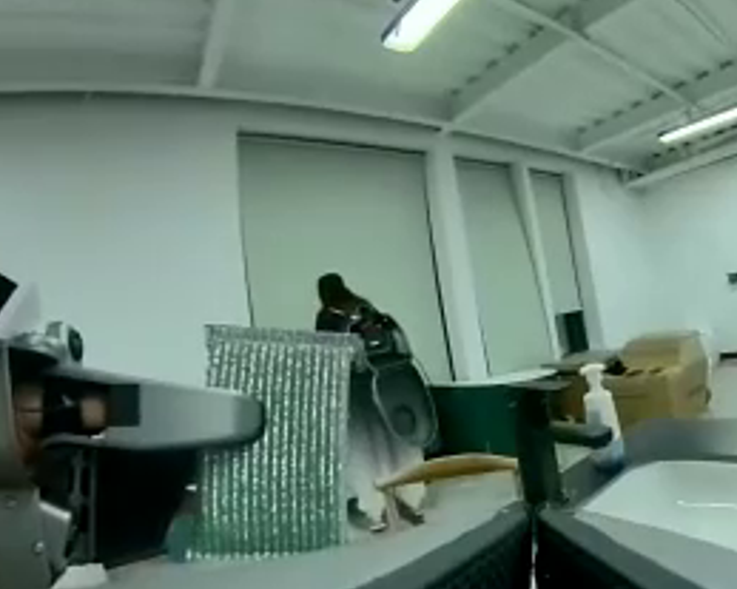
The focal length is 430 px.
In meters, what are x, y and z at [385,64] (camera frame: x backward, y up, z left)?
(-2.980, 1.655, -0.037)

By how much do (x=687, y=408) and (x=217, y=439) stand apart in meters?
3.270

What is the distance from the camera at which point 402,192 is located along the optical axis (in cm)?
370.0

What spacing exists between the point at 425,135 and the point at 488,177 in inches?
32.13

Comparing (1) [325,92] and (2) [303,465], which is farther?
(1) [325,92]

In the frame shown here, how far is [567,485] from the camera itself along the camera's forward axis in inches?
22.72

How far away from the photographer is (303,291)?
325.3 cm

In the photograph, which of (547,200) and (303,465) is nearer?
(303,465)

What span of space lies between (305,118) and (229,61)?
2.328 ft

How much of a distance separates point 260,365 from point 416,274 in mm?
3428

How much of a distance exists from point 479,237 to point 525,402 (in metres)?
3.519

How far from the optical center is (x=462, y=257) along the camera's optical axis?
361.9 cm

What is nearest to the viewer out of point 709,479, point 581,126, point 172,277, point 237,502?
point 237,502

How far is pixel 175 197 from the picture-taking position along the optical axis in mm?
2834

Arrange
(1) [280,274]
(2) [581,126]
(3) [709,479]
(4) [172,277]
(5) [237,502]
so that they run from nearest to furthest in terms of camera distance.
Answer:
(5) [237,502], (3) [709,479], (4) [172,277], (1) [280,274], (2) [581,126]

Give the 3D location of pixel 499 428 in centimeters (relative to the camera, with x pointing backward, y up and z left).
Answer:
(-276.5, -92.6, -84.8)

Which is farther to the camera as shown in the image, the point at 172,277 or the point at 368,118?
the point at 368,118

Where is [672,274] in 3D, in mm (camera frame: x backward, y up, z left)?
(-4323, 264, -3661)

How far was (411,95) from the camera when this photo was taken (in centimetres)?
343.0

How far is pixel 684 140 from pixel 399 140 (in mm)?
3330

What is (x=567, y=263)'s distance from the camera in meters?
4.330

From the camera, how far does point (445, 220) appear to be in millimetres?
3617

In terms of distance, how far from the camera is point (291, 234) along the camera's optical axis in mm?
3297
